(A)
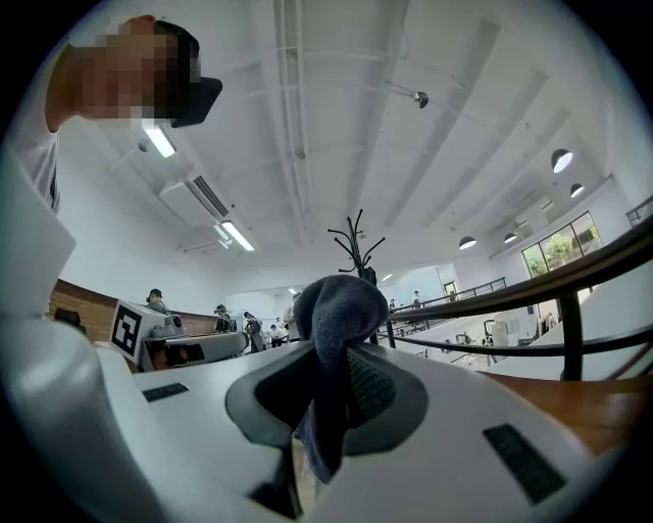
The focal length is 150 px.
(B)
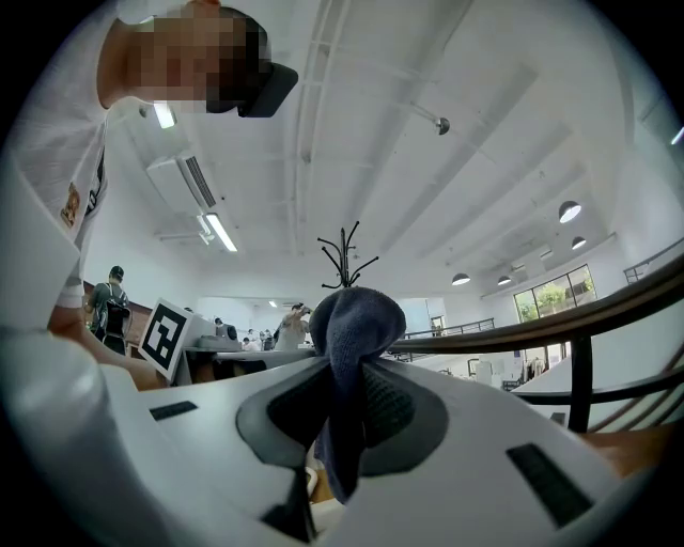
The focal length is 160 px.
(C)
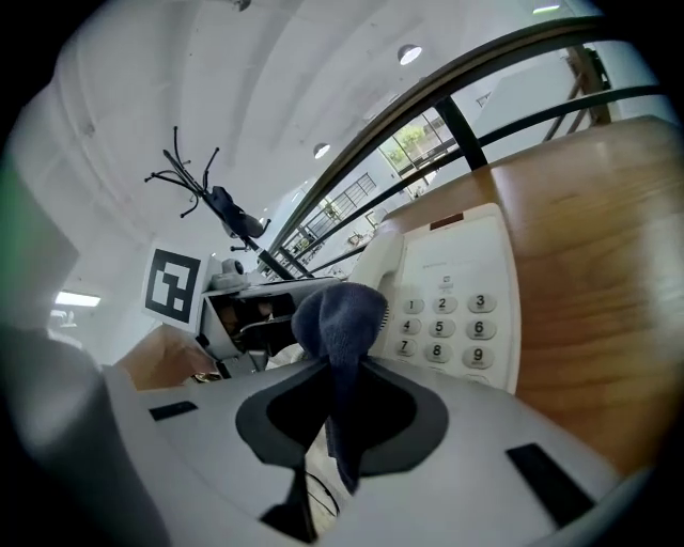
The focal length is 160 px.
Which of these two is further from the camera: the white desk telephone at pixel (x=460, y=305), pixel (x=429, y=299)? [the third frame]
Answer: Pixel (x=429, y=299)
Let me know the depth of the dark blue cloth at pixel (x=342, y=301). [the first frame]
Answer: 10cm
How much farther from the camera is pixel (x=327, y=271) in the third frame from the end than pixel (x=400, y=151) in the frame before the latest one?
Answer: 296cm
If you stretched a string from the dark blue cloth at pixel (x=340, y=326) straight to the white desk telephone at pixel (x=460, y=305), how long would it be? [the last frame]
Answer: 9cm
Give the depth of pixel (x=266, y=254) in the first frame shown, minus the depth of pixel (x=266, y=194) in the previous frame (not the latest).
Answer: 243cm
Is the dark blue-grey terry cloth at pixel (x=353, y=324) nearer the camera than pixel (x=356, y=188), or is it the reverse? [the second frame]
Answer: The dark blue-grey terry cloth at pixel (x=353, y=324)
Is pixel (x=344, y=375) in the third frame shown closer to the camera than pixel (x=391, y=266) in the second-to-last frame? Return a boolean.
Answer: True
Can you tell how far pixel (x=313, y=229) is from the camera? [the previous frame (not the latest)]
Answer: 476cm
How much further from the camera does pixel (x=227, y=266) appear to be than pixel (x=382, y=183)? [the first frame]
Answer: 162cm
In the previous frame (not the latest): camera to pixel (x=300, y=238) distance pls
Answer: 483cm
